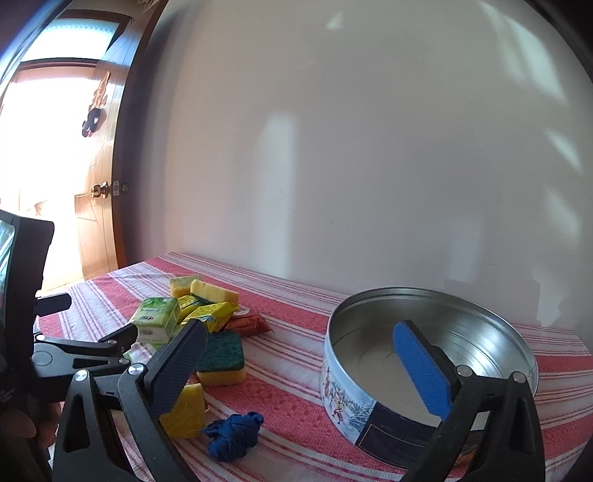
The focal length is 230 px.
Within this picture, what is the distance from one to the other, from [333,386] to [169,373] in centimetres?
13.7

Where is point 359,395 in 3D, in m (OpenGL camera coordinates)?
(0.044, -0.096, -0.130)

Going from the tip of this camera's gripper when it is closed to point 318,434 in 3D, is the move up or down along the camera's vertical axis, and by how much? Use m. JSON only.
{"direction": "down", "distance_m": 0.116}

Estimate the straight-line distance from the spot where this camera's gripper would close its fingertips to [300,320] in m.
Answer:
0.212

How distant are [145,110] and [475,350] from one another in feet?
3.762

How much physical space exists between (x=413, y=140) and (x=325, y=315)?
0.328m

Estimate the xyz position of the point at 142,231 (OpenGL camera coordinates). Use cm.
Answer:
(-58.2, 8.9, -73.4)

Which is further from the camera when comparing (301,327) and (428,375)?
(301,327)

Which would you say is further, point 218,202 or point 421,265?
point 218,202

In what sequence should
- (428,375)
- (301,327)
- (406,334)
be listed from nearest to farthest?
(428,375)
(406,334)
(301,327)

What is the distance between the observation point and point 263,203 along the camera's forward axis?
18.64 inches

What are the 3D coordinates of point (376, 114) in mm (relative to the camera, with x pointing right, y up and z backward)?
(144, 246, -330)

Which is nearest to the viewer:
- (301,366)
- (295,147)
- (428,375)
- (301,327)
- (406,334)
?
(428,375)

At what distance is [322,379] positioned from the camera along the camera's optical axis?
0.656 feet

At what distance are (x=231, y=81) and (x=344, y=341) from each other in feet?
2.004

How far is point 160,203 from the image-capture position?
25.39 inches

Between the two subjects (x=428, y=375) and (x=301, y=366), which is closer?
(x=428, y=375)

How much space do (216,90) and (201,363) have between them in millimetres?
615

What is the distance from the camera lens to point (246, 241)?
20.33 inches

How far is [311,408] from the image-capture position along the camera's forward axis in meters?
0.178

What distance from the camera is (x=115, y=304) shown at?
0.299 metres

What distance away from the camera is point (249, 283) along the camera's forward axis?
17.68 inches

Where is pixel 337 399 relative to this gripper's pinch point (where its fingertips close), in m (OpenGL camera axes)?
(0.033, -0.080, -0.027)

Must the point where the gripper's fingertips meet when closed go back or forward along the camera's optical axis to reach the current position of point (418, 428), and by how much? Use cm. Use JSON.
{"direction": "back", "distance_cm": 3.6}

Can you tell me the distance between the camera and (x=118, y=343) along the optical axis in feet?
0.392

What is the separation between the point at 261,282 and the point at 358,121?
36.3 cm

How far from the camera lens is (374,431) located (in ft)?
0.387
